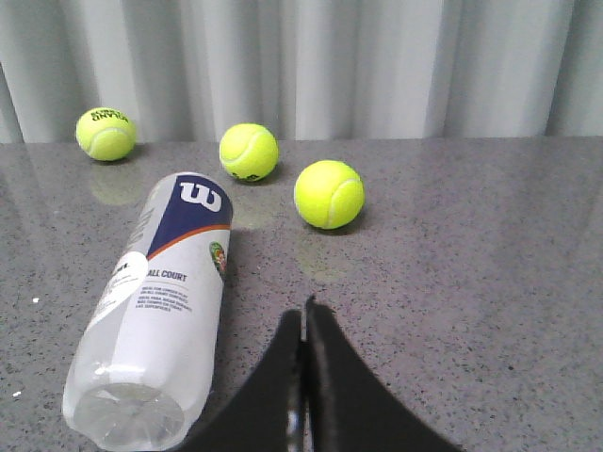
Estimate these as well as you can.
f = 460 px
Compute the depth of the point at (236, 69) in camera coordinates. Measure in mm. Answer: 613
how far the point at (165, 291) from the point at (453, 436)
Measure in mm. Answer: 183
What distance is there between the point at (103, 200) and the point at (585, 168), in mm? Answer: 581
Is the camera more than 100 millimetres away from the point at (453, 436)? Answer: Yes.
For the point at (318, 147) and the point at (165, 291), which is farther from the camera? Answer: point at (318, 147)
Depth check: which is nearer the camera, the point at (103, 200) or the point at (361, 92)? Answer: point at (103, 200)
